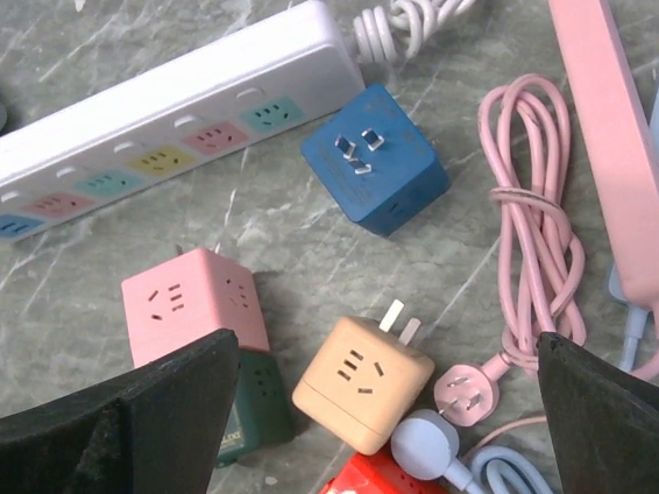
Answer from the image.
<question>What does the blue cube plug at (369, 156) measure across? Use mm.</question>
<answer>59 millimeters wide.</answer>
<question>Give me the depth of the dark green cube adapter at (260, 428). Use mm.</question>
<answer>That's 280 millimeters.</answer>
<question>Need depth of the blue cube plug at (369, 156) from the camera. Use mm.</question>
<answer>Roughly 279 millimeters.</answer>
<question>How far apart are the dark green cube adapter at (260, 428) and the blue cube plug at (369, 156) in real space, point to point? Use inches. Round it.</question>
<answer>Roughly 6 inches.</answer>
